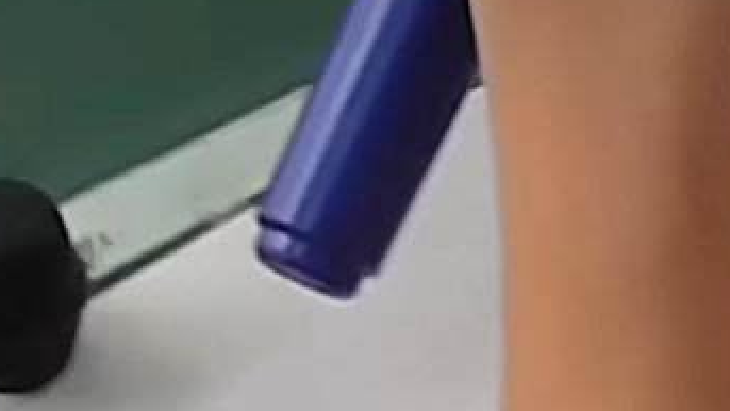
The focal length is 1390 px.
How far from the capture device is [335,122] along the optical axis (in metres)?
0.312

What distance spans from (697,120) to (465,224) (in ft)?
0.631

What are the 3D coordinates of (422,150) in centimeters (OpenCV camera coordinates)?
(1.3, -1.3, 32.3)

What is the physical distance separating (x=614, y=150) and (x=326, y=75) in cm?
9.1

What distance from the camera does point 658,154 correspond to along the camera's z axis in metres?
0.244

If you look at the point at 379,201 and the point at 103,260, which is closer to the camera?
the point at 379,201

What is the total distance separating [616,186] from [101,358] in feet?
0.804

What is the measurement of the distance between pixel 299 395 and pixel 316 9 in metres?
0.733

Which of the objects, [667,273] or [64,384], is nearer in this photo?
[667,273]

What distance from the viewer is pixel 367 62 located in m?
0.315

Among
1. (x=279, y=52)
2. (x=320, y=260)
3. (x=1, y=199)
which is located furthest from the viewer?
(x=279, y=52)

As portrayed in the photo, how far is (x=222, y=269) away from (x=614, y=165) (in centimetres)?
24.1

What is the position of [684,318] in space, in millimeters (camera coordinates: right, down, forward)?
(56, 20, 245)

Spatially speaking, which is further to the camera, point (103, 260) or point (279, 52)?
point (279, 52)

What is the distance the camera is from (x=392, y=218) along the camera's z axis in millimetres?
322

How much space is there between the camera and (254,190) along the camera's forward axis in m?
0.517

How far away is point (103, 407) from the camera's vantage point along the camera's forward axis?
1.419ft

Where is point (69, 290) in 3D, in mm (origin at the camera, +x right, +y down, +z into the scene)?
(-91, 26, 427)

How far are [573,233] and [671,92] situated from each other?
3.1 centimetres

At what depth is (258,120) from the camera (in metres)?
0.529

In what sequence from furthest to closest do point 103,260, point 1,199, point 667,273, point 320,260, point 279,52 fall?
point 279,52, point 103,260, point 1,199, point 320,260, point 667,273

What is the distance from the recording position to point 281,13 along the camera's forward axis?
44.25 inches

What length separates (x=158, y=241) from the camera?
491mm
